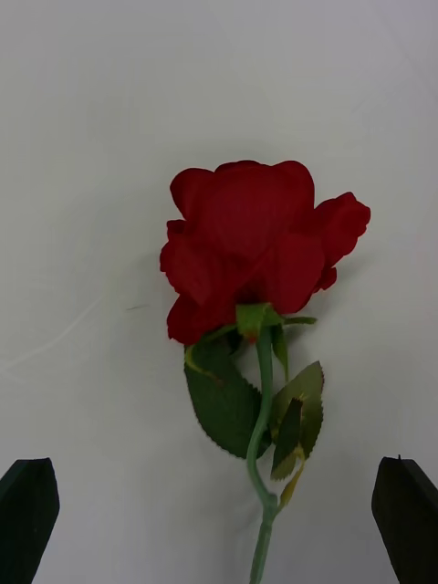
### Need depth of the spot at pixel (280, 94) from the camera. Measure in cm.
20.3 centimeters

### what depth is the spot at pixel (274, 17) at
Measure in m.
0.207 meters

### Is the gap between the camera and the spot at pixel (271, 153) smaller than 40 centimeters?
Yes

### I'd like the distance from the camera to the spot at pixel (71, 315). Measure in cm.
18.1 centimeters

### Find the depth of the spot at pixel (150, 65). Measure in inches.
7.7 inches

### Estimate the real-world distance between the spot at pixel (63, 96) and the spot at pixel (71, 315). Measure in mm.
117 millimeters

